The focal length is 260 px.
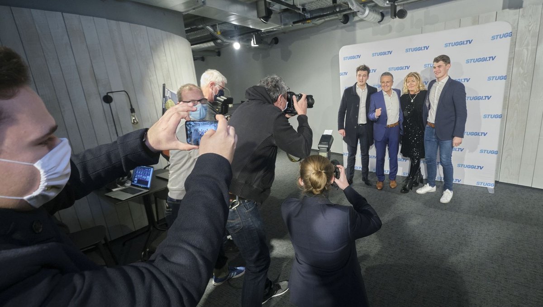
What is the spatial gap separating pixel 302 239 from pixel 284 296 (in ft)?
3.05

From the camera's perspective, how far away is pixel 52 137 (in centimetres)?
63

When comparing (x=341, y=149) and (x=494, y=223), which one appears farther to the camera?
(x=341, y=149)

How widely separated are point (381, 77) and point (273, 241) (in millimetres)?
2572

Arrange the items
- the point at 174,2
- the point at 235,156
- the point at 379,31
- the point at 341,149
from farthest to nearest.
the point at 341,149
the point at 379,31
the point at 174,2
the point at 235,156

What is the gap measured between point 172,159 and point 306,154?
3.18ft

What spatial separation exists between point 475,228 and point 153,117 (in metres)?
3.78

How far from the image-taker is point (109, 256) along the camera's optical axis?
2.78 metres

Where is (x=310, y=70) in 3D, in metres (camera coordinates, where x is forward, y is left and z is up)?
(5.50, -0.81, 1.73)

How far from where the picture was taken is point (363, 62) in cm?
403

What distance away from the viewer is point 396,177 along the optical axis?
3992mm

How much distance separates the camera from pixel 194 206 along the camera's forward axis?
565 mm

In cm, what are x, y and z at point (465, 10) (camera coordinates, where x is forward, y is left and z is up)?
(369, -271, 200)

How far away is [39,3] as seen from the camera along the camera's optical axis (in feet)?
8.05

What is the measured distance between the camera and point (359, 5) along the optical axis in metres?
3.46

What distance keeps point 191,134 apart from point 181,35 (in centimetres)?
333

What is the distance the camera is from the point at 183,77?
3.74m

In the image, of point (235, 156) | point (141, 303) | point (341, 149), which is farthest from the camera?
point (341, 149)

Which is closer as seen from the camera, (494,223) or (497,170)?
(494,223)

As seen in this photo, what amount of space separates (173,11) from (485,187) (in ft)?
15.8

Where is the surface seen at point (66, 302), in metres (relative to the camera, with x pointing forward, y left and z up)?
(0.41, 0.32, -0.23)

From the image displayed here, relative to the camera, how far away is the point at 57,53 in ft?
8.16

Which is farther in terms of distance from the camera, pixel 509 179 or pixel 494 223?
pixel 509 179
